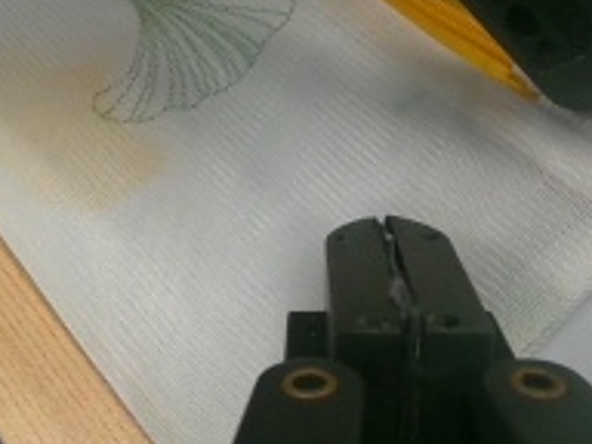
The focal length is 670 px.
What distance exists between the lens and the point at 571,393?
0.186 ft

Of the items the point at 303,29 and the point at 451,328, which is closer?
the point at 451,328

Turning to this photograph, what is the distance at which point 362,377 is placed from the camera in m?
0.063

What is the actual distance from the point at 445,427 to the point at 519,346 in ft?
0.145

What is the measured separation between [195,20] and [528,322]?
93 millimetres

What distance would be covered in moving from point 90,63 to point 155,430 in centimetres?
8.1

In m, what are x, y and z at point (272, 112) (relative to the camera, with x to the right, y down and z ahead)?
(-0.004, -0.021, 0.131)

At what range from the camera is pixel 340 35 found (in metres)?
0.134

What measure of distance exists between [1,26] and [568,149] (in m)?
0.130

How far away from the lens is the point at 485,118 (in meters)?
0.118

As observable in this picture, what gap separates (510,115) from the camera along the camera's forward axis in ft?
0.382

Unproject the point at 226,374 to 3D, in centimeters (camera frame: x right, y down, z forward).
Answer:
(-1.2, 2.6, 11.5)

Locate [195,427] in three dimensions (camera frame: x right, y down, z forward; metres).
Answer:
(-0.016, 0.034, 0.111)

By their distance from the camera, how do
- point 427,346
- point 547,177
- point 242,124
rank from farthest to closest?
point 242,124
point 547,177
point 427,346

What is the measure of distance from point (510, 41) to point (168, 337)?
76 mm

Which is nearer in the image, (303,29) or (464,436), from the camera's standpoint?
(464,436)

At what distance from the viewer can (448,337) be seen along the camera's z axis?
6.1 centimetres

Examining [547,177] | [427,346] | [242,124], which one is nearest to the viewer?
[427,346]

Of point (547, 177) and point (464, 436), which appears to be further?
point (547, 177)

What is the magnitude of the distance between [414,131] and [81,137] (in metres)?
0.070

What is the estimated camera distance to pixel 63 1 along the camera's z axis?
159mm

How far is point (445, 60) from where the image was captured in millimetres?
125

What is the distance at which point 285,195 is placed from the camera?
0.124 m
